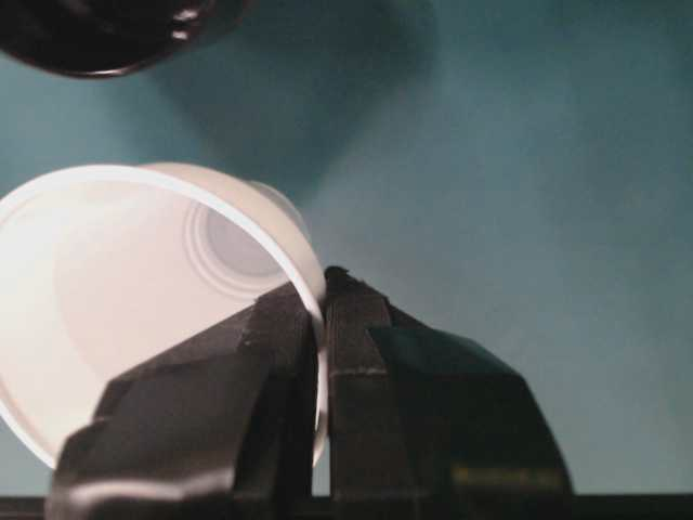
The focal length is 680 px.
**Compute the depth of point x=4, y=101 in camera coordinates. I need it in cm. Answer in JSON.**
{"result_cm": 21.0}

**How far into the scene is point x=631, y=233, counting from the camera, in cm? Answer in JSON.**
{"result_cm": 21.7}

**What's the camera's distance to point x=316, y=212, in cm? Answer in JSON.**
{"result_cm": 22.0}

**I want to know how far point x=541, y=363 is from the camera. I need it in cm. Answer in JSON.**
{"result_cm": 23.9}

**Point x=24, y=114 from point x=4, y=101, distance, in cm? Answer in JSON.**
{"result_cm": 0.7}

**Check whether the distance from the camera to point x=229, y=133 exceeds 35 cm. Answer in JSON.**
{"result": false}

